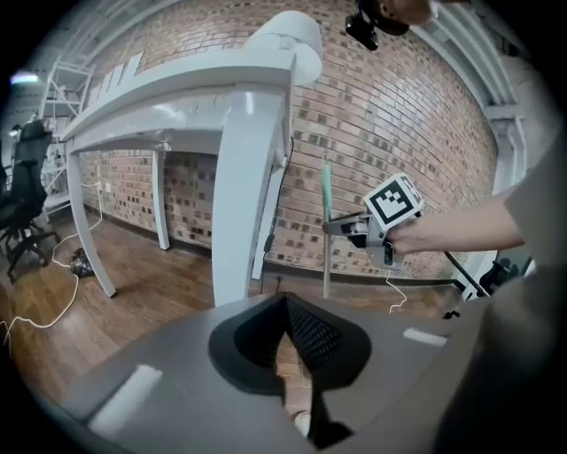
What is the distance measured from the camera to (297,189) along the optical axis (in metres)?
0.712

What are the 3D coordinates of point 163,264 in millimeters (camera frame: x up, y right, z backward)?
(-247, -786, -682)

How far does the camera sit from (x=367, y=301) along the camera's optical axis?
2.629 ft

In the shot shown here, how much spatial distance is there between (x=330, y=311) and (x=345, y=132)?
82.5 cm

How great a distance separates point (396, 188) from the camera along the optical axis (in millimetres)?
157

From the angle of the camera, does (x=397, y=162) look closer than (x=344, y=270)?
Yes

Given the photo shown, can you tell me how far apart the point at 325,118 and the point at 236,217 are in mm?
755

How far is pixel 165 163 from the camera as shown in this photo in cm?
63.4

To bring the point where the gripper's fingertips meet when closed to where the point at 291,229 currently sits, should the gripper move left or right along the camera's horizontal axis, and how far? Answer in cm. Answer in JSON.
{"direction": "right", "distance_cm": 4.5}

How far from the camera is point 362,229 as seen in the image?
0.735 ft

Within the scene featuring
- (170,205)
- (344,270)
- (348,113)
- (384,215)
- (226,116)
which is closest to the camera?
(226,116)

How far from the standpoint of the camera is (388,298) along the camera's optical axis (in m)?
0.853

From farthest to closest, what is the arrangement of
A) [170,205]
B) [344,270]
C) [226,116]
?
[344,270] > [170,205] > [226,116]

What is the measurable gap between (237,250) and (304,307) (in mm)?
104

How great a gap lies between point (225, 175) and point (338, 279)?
41.64 inches

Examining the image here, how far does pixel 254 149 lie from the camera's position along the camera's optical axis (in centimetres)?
11.3

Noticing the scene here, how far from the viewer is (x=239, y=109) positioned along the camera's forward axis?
0.322 feet

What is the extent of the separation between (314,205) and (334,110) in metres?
0.542

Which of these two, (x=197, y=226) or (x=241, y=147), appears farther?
(x=197, y=226)

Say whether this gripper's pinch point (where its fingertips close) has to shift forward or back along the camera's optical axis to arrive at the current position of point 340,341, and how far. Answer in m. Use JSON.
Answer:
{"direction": "back", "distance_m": 0.061}

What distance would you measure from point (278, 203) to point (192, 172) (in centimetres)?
54.9

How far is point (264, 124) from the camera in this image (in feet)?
0.343

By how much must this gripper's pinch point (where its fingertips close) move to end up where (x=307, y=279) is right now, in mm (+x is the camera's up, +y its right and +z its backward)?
(-333, 173, -818)

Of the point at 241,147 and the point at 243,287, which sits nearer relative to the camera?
the point at 241,147

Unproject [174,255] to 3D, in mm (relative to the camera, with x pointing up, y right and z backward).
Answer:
(-205, -778, -783)

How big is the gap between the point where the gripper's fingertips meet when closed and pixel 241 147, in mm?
138

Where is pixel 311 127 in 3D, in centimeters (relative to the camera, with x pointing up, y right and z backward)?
(51.9, 14.6, -58.7)
